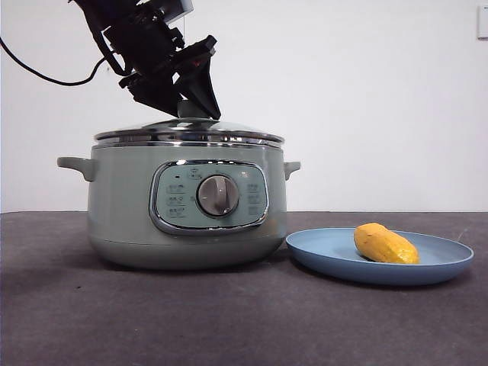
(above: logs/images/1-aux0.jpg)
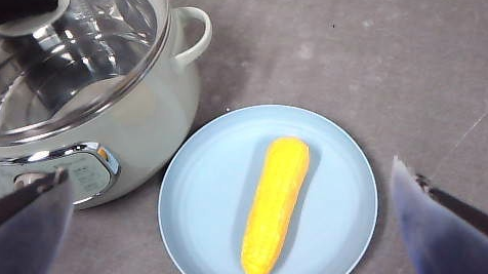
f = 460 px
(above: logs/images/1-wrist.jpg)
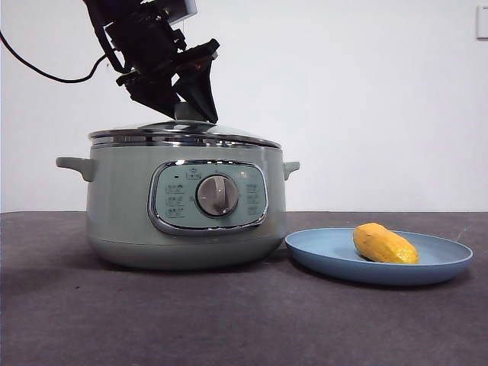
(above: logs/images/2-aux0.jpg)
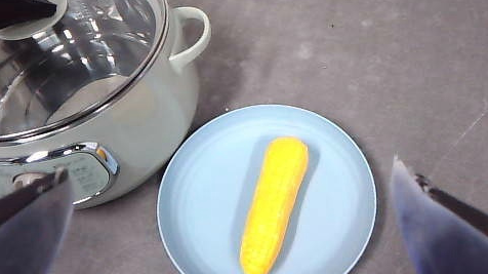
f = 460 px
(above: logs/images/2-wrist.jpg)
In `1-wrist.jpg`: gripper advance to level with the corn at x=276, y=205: 22.0 centimetres
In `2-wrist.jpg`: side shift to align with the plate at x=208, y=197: left: 2.6 centimetres
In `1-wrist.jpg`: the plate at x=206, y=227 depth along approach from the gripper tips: 24.1 centimetres
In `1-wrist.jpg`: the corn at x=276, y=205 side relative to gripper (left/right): right
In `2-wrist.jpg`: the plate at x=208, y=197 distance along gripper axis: 26.7 centimetres
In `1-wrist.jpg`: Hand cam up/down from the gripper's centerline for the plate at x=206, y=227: down
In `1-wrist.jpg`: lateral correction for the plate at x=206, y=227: left
